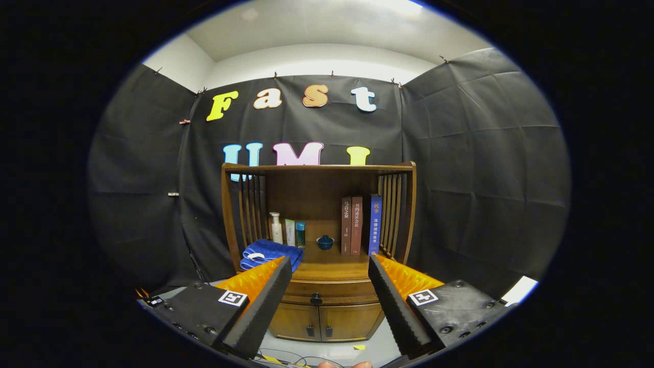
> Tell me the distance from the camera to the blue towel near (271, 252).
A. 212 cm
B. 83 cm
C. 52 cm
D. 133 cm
C
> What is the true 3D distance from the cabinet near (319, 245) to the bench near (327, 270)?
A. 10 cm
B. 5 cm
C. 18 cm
C
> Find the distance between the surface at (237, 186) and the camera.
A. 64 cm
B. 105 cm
B
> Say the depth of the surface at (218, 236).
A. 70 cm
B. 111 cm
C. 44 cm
B
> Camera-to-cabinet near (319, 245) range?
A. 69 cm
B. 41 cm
A
